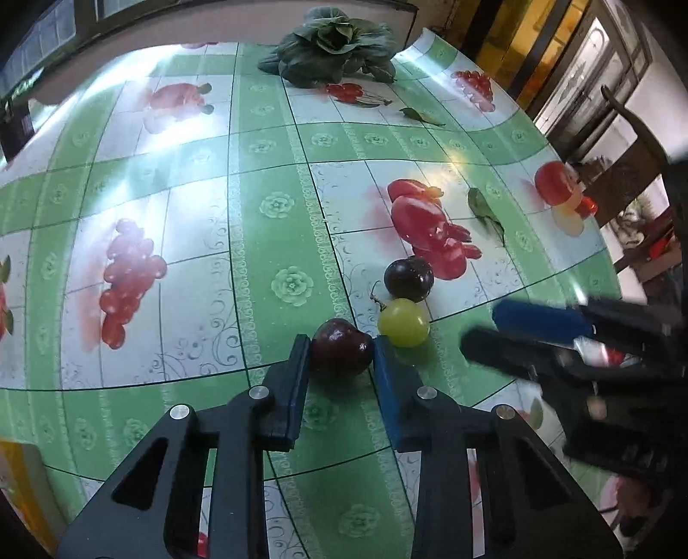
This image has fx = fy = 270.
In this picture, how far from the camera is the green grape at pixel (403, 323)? The depth is 0.126 metres.
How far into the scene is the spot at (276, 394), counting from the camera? It's 0.080 metres away.
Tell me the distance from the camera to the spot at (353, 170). I'd say 0.191 metres.
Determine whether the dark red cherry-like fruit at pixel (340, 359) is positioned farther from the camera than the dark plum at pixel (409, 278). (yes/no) No.
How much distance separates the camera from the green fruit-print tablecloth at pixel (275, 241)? 0.154 metres from the camera.
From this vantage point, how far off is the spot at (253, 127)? 0.199 metres, roughly.
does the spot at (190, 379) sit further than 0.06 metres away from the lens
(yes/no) Yes.
